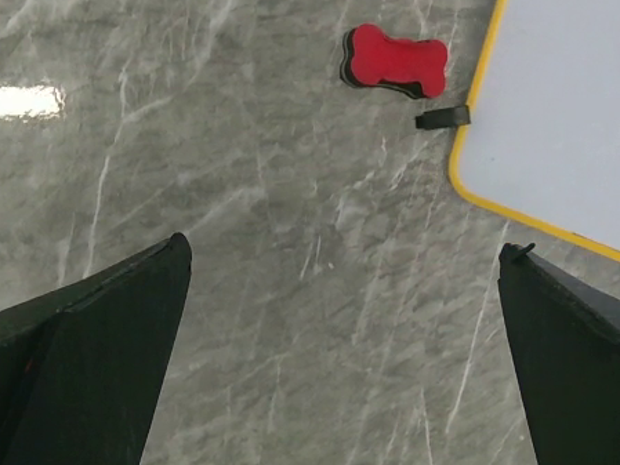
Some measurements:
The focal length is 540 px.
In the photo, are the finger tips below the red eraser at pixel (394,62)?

yes

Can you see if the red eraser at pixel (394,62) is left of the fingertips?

no

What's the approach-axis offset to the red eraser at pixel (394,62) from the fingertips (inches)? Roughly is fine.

8 inches

